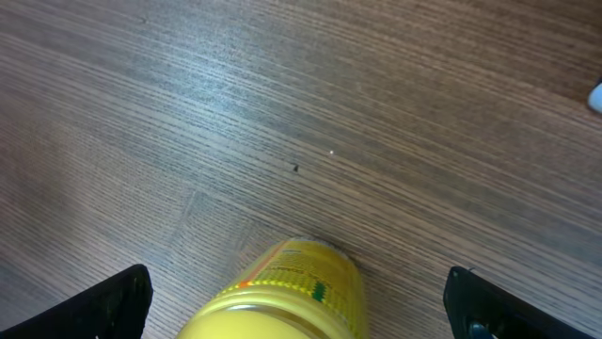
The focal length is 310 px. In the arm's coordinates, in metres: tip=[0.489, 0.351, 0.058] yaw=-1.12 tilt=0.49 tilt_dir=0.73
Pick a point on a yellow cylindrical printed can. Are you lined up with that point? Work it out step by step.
Yellow cylindrical printed can: at (293, 299)
Going straight down, the gripper lands at: (297, 280)
Offset right in the picture ≈ 0.001 m
Offset up in the picture ≈ 0.000 m
Picture right, in the arm's axes = (cos(yaw), sin(yaw)) = (cos(-1.12), sin(-1.12)) = (0.436, -0.900)
Picture up, in the arm's axes = (-sin(yaw), cos(yaw)) = (0.900, 0.436)
Move = offset right · picture right + offset up · picture up = 0.001 · (0.436, -0.900) + 0.000 · (0.900, 0.436) = (0.000, -0.001) m
New position = tip + move = (0.489, 0.351) + (0.000, -0.001) = (0.489, 0.350) m
Distance to move = √(0.000² + (-0.001)²) = 0.001 m
Lined up (within 0.02 m)? 0.001 < 0.02, so yes
